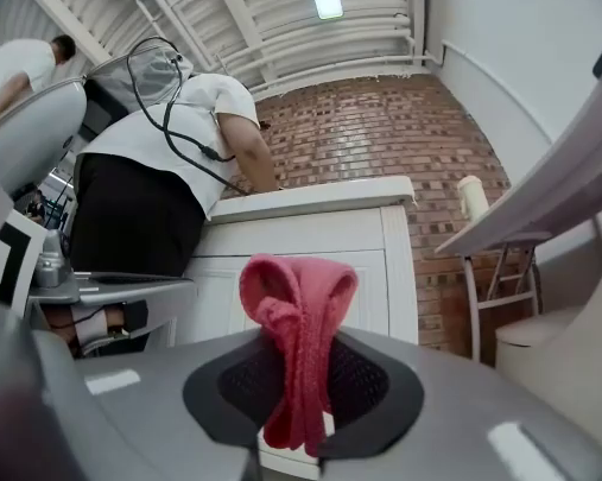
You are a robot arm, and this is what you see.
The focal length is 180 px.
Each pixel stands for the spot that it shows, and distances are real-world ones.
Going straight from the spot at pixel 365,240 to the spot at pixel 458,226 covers 73 cm.
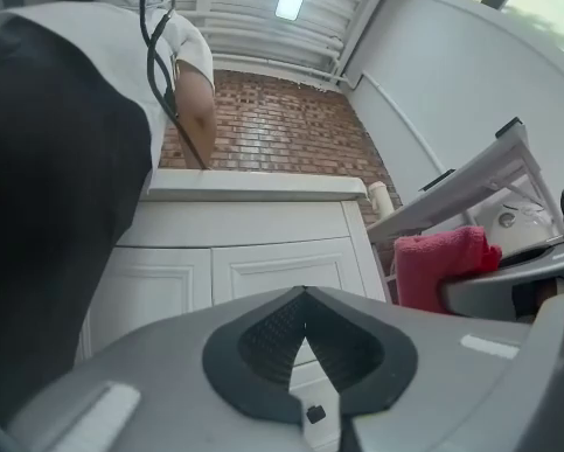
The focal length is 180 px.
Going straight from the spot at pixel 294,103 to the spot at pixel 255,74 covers 60 cm.
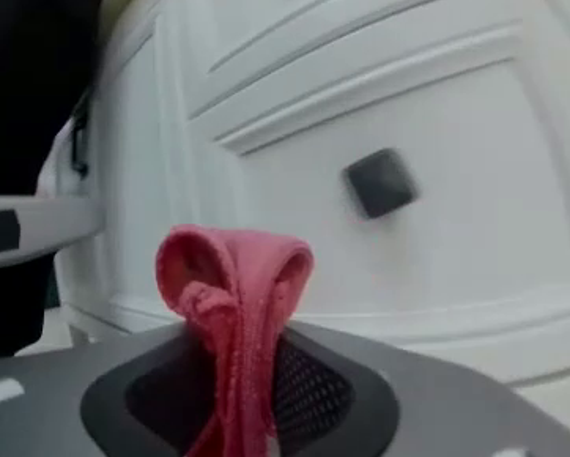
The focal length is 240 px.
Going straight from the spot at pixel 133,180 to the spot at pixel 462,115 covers 31 cm.
